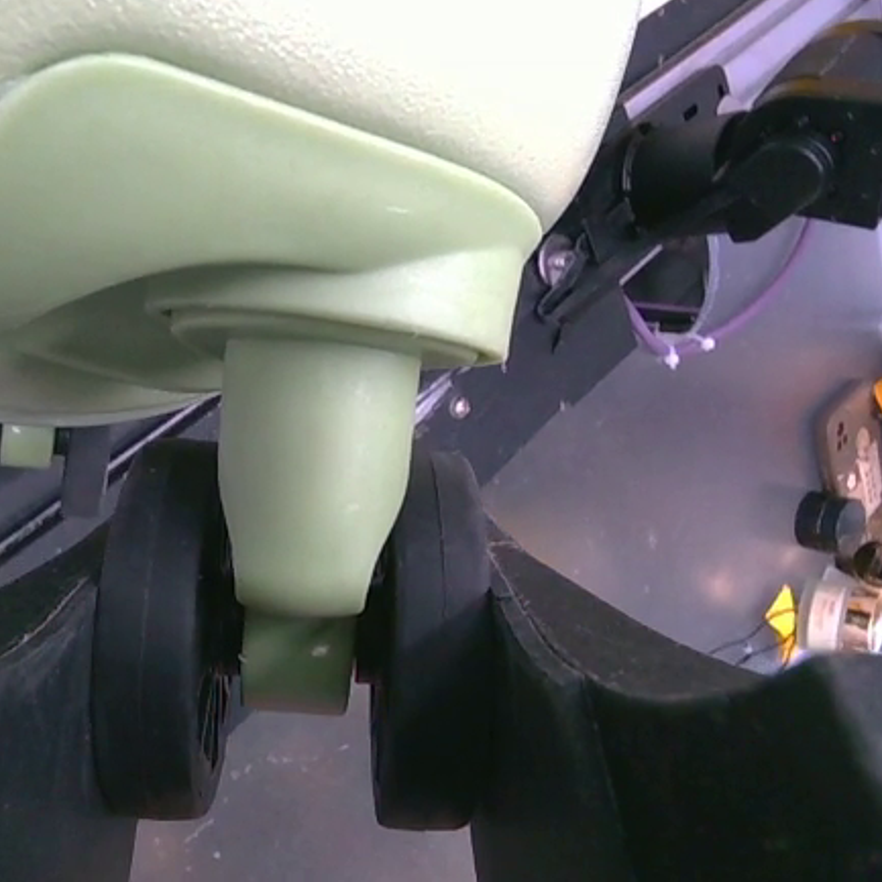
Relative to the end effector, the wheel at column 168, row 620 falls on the left.
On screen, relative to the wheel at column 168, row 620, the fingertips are higher.
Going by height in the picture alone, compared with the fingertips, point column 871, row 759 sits lower.
